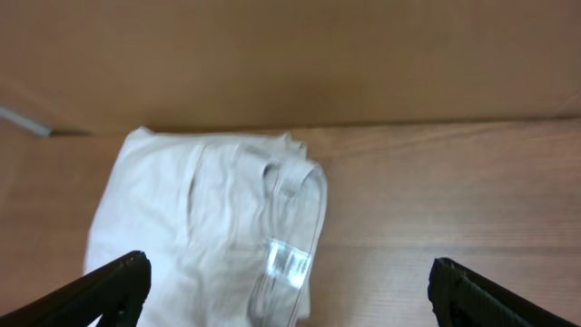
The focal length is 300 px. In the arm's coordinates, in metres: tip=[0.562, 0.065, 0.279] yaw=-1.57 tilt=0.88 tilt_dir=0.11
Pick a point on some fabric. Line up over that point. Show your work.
Fabric: at (209, 194)
Spot straight below the gripper: (319, 287)
Offset right in the image: about -0.124 m
Offset up in the image: about 0.099 m
Image right, in the arm's axes = (cos(yaw), sin(yaw)) = (cos(-1.57), sin(-1.57)) = (0.001, -1.000)
Image up, in the arm's axes = (-sin(yaw), cos(yaw)) = (1.000, 0.001)
Move = offset right * image right + offset up * image up = -0.124 * (0.001, -1.000) + 0.099 * (1.000, 0.001) = (0.099, 0.124) m
Goal = tip + move = (0.562, 0.065) + (0.099, 0.124) = (0.661, 0.189) m
Length of the move = sqrt(0.099^2 + 0.124^2) = 0.159 m
Lined up to begin with (within 0.02 m)? 0.159 >= 0.02, so no
